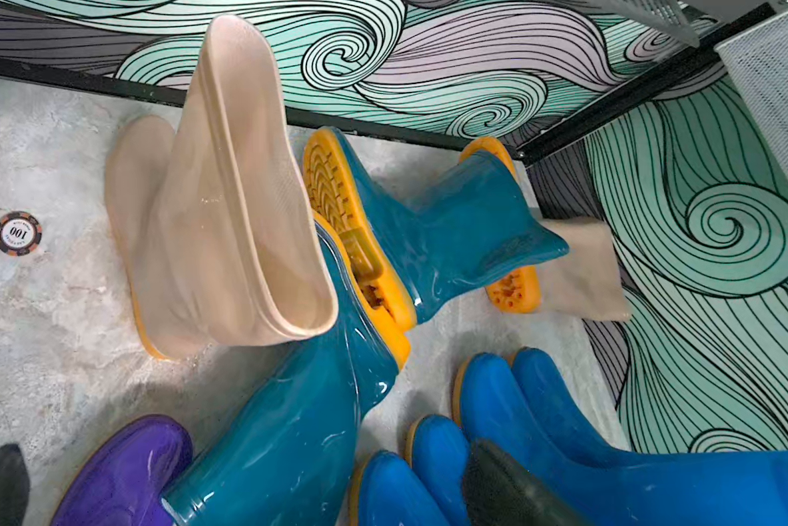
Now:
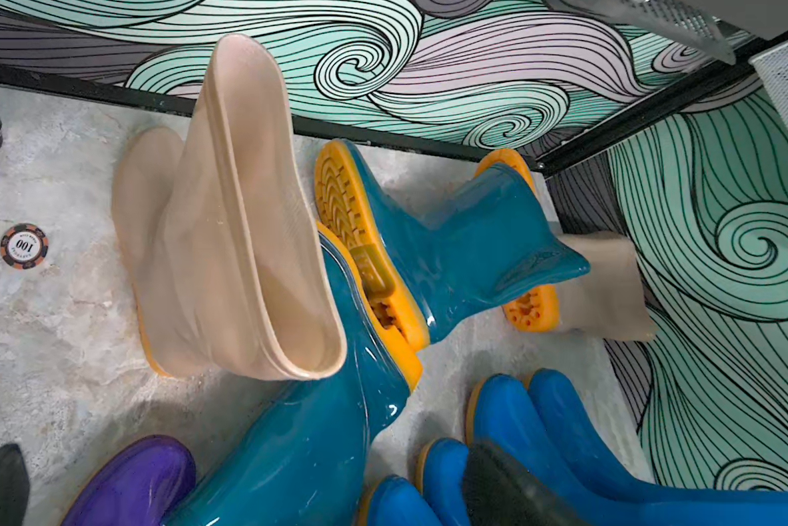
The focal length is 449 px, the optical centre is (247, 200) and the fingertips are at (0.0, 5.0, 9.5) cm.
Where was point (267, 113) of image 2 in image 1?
[260, 93]
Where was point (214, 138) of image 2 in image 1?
[209, 118]
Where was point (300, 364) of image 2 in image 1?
[296, 322]
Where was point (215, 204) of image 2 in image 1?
[211, 183]
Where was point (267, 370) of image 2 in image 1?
[264, 334]
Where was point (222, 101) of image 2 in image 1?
[217, 82]
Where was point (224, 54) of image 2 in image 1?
[217, 36]
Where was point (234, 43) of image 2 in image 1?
[227, 24]
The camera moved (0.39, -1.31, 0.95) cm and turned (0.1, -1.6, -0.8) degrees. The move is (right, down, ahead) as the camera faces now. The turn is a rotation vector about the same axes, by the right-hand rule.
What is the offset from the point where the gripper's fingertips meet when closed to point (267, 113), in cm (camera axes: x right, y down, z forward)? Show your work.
Same point in image 1: (260, 93)
Lens distortion: small
With the camera's turn undone = (260, 93) rotated by (-0.1, 1.6, 0.8) degrees = (274, 94)
Parallax in y = 94 - 113 = -19 px
Pixels from centre = 94 - 200 = -106 px
Depth = (focal length × move down - pixels from centre × move ahead) / parallax = (449 × (-1.31) - (-106) × 0.95) / (-19) = (-588.19 - (-100.7)) / (-19) = -487.49 / (-19) = 25.7 cm
Right of the camera ≈ 1.2 cm
Down from the camera ≈ -4.6 cm
From the fingertips = (right, down, depth) - fingertips = (1.2, -4.6, 25.7) - (0.0, 5.0, 9.5) = (1.2, -9.6, 16.2) cm
Would closing now pinch that exact spot? no
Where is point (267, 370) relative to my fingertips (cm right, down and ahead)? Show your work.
Same point in image 1: (264, 334)
Lens distortion: small
With the camera's turn undone = (264, 334) rotated by (-0.1, 1.6, 0.8) degrees = (275, 335)
Parallax in y = 335 - 370 = -35 px
Pixels from centre = 335 - 200 = 135 px
Depth = (focal length × move down - pixels from centre × move ahead) / parallax = (449 × (-1.31) - 135 × 0.95) / (-35) = (-588.19 - 128.25) / (-35) = -716.44 / (-35) = 20.5 cm
Right of the camera ≈ 0.9 cm
Down from the camera ≈ 7.3 cm
From the fingertips = (right, down, depth) - fingertips = (0.9, 7.3, 20.5) - (0.0, 5.0, 9.5) = (0.9, 2.3, 11.0) cm
Would closing now pinch that exact spot? no
